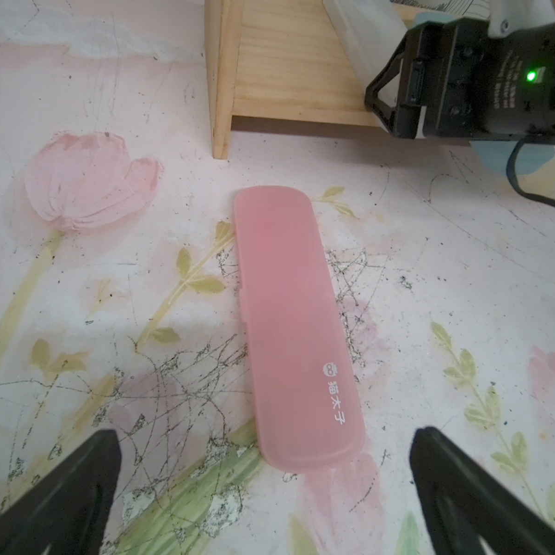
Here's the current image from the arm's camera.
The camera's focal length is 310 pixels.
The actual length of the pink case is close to 0.21 meters.
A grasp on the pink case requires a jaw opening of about 0.08 meters.
